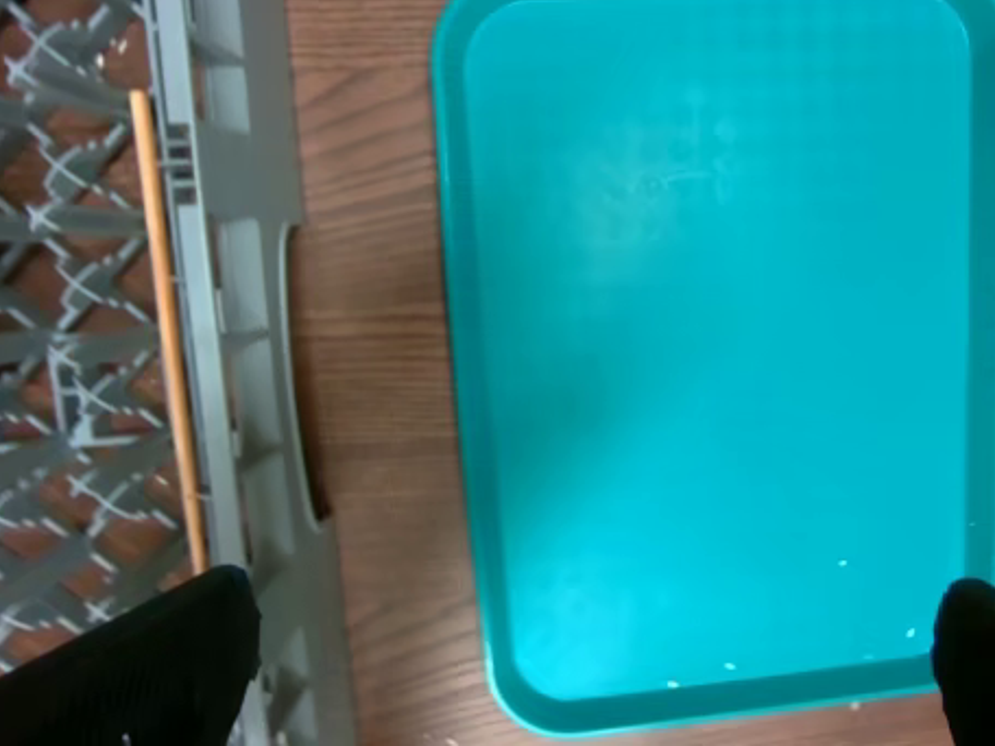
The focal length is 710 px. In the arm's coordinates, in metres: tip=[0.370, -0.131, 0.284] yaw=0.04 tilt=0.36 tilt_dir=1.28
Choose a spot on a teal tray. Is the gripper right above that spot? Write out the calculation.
Teal tray: pixel (729, 289)
Spot straight below the gripper: (531, 355)
Gap right in the picture ≈ 0.108 m
Gap up in the picture ≈ 0.037 m
Picture right, in the arm's axes = (cos(yaw), sin(yaw)) = (cos(0.04), sin(0.04)) = (0.999, 0.040)
Picture up, in the arm's axes = (-sin(yaw), cos(yaw)) = (-0.040, 0.999)
Move = gap right × picture right + gap up × picture up = 0.108 × (0.999, 0.040) + 0.037 × (-0.040, 0.999) = (0.106, 0.041) m
New position = tip + move = (0.370, -0.131) + (0.106, 0.041) = (0.476, -0.090) m
Distance to move = √(0.106² + 0.041²) = 0.114 m
Lined up (within 0.02 m)? 0.114 ≥ 0.02, so no
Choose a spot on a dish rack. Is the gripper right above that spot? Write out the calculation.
Dish rack: pixel (254, 289)
Spot straight below the gripper: (531, 355)
Gap right in the picture ≈ -0.121 m
Gap up in the picture ≈ 0.036 m
Picture right, in the arm's axes = (cos(yaw), sin(yaw)) = (cos(0.04), sin(0.04)) = (0.999, 0.040)
Picture up, in the arm's axes = (-sin(yaw), cos(yaw)) = (-0.040, 0.999)
Move = gap right × picture right + gap up × picture up = -0.121 × (0.999, 0.040) + 0.036 × (-0.040, 0.999) = (-0.122, 0.031) m
New position = tip + move = (0.370, -0.131) + (-0.122, 0.031) = (0.248, -0.100) m
Distance to move = √((-0.122)² + 0.031²) = 0.126 m
Lined up (within 0.02 m)? 0.126 ≥ 0.02, so no
